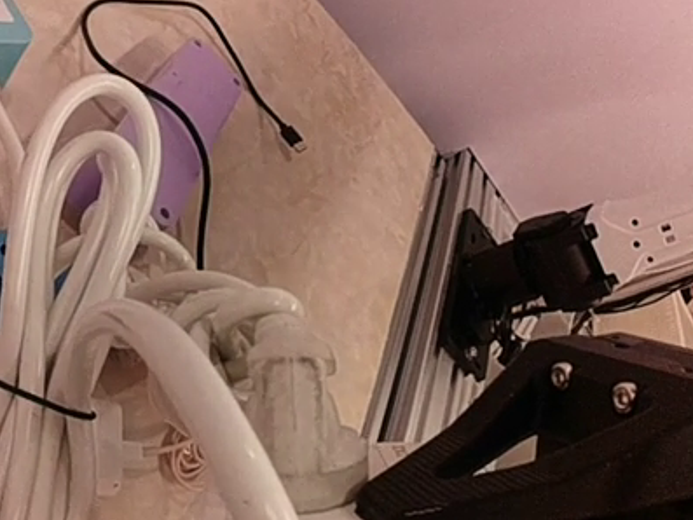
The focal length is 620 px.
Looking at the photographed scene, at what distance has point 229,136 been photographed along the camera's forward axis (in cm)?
41.2

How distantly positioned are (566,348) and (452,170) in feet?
1.919

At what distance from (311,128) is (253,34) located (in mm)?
92

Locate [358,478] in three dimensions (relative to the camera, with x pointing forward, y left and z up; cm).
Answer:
(11.7, -0.3, -4.3)

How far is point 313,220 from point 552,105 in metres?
0.384

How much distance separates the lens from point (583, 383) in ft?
0.457

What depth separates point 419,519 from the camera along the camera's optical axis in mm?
105

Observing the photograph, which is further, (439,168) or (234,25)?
(439,168)

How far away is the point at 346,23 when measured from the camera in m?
0.655

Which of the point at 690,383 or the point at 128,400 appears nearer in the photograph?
the point at 690,383

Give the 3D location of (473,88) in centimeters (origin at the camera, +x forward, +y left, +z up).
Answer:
(68.8, -14.8, 19.9)

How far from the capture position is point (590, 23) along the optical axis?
1.976 ft

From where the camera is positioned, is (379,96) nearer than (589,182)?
Yes

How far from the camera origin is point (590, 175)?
0.740 meters

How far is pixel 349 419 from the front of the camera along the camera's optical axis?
406mm

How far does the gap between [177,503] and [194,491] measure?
0.013m

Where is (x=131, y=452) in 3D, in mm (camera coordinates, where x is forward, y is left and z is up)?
(268, 100, -90)

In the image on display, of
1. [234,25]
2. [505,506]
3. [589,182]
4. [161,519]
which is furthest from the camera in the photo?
[589,182]

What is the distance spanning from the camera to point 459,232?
63.2cm

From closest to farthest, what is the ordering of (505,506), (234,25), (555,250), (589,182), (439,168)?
(505,506) < (234,25) < (555,250) < (439,168) < (589,182)

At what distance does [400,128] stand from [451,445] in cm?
53.6

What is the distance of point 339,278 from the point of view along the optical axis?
1.487 ft

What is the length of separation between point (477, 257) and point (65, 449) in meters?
0.492
